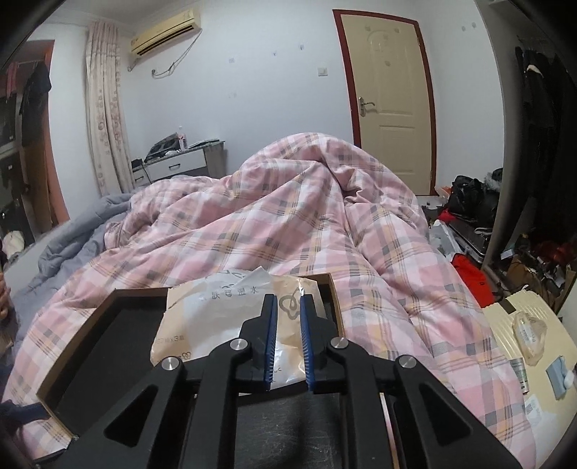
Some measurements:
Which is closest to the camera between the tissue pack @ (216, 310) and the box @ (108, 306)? The tissue pack.
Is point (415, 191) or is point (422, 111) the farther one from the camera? Point (415, 191).
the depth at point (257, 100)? 5.5 ft.
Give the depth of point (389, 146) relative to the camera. 5.9 ft.
